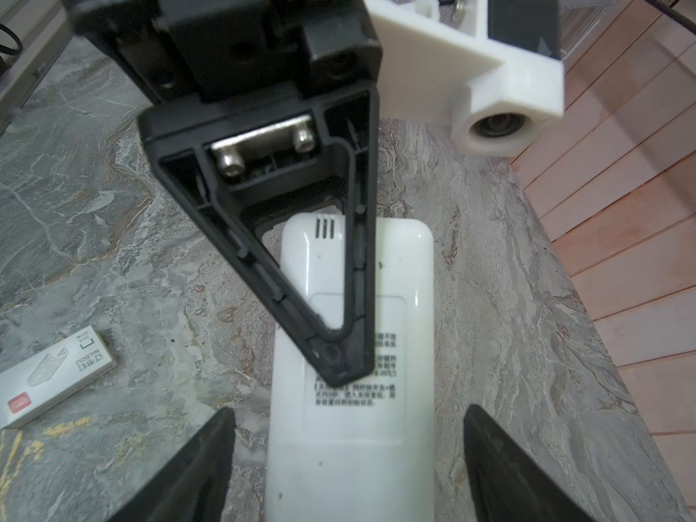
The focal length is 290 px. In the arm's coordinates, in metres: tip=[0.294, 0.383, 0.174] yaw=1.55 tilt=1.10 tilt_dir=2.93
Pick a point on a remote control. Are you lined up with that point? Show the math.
Remote control: pixel (349, 453)
Spot straight below the gripper: (345, 422)
Offset right in the image: about 0.000 m
Offset up in the image: about -0.008 m
Image right, in the arm's axes = (cos(yaw), sin(yaw)) = (cos(1.55), sin(1.55)) = (0.021, 1.000)
Image up, in the arm's axes = (-sin(yaw), cos(yaw)) = (-1.000, 0.021)
Move = offset right * image right + offset up * image up = 0.000 * (0.021, 1.000) + (-0.008) * (-1.000, 0.021) = (0.008, 0.000) m
New position = tip + move = (0.294, 0.383) + (0.008, 0.000) = (0.302, 0.383) m
Length of the move = sqrt(0.008^2 + 0.000^2) = 0.008 m
Lined up (within 0.02 m)? 0.008 < 0.02, so yes
